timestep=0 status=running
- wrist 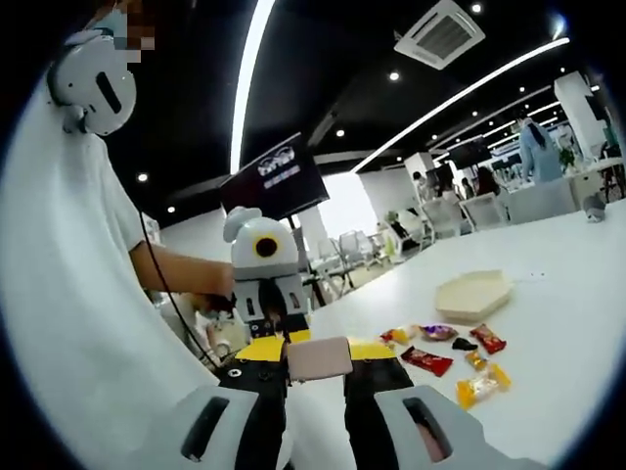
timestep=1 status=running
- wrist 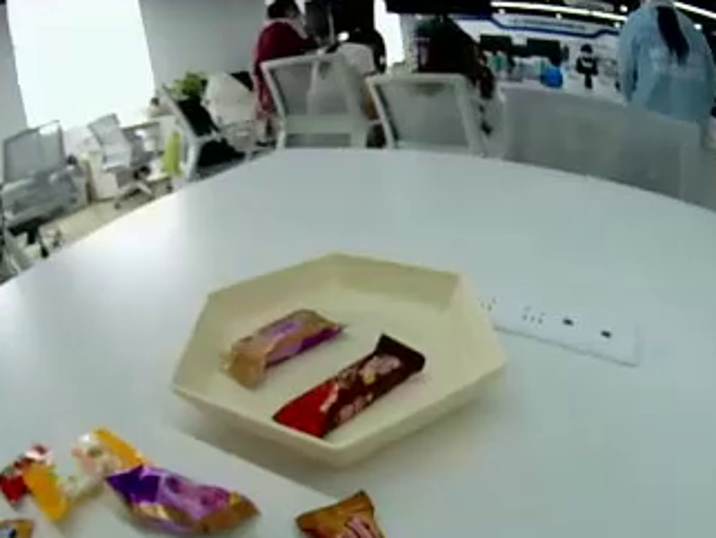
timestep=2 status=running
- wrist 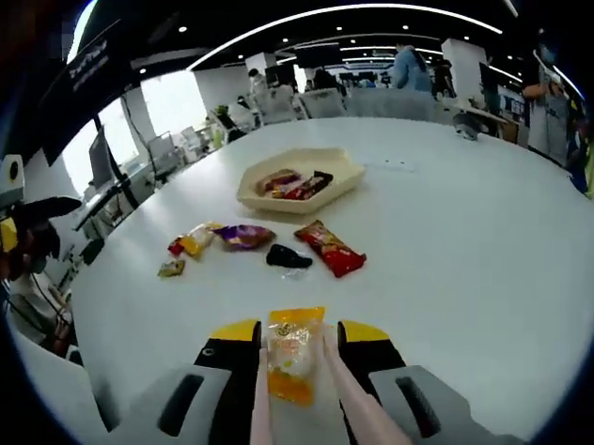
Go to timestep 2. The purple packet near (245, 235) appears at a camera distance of 23 cm.
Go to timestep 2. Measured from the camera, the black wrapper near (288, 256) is 21 cm away.
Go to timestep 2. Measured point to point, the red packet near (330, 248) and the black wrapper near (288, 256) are 5 cm apart.
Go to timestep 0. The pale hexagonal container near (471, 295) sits 39 cm from the camera.
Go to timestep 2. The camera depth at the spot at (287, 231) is 25 cm.
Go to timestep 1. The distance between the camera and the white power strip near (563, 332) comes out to 34 cm.
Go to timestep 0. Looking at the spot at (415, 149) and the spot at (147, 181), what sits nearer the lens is the spot at (147, 181).
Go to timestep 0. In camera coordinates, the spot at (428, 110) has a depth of 315 cm.
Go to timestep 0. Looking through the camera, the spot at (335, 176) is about 559 cm away.
